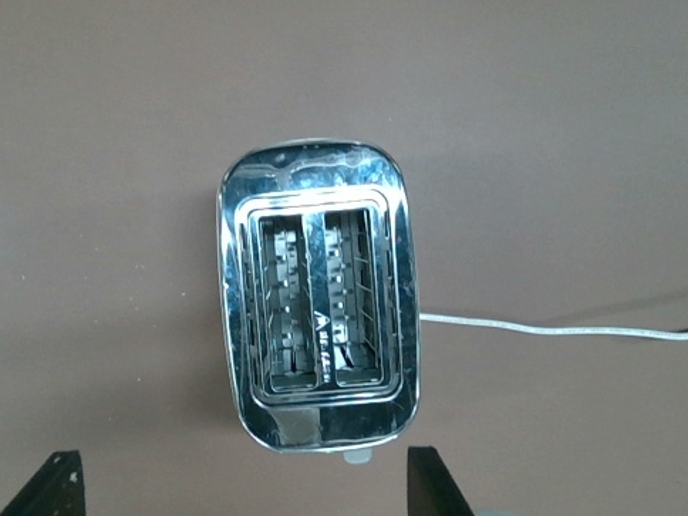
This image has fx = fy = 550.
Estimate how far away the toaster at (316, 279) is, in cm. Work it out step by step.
Real size ≈ 24.6 cm
Endpoints: (307, 141), (329, 450)
Size in the image = √((329 − 307)² + (450 − 141)²) = 310 px
Depth = focal length × real size / size in the image = 550 × 24.6 / 310 = 43.6 cm
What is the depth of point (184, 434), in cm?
62.3
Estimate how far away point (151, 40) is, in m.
0.607
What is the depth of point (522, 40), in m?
0.603
